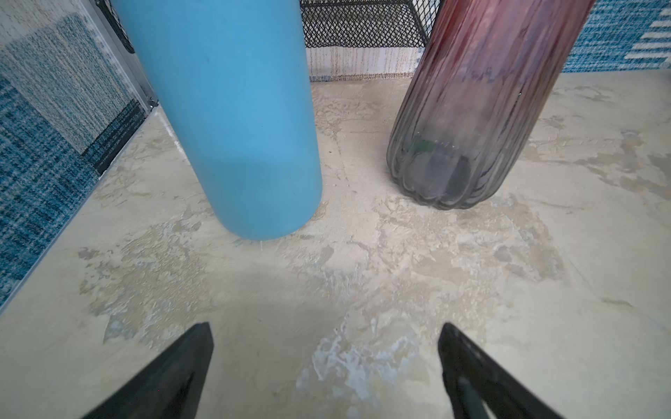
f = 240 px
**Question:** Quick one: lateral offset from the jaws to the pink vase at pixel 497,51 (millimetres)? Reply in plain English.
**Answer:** Taken left-right from the claw, the pink vase at pixel 497,51 is located 103 millimetres right.

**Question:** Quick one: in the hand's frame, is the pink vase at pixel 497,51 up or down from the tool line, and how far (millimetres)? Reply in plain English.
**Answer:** For the arm to point straight at the pink vase at pixel 497,51, its up/down shift in gripper coordinates is 100 millimetres up.

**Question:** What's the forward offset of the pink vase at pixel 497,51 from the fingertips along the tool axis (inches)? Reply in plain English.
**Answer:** The gripper's remaining advance to be level with the pink vase at pixel 497,51 is 3.7 inches.

